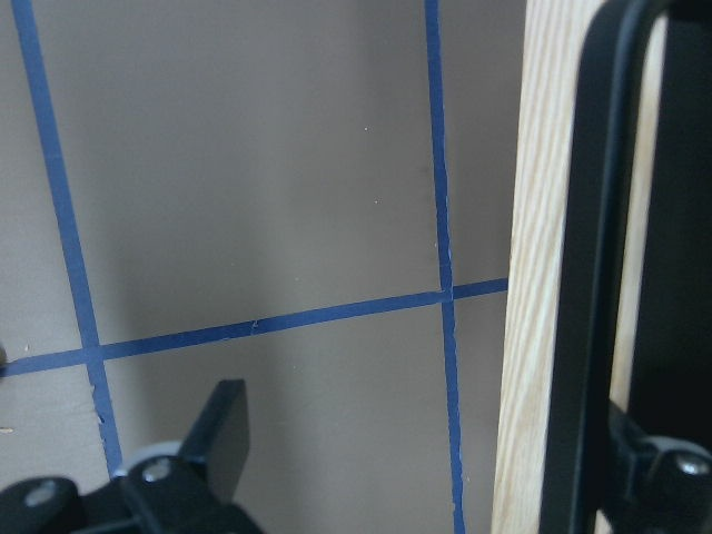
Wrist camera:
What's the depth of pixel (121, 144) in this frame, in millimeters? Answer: It's roughly 308 millimeters from the lens.
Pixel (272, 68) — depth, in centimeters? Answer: It's roughly 32 centimeters from the lens.
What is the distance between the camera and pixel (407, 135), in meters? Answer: That's 0.35 meters.
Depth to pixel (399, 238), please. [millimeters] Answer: It's roughly 364 millimeters from the lens.
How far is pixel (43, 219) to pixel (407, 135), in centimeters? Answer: The distance is about 23 centimeters.
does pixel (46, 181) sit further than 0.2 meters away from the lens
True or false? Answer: True.
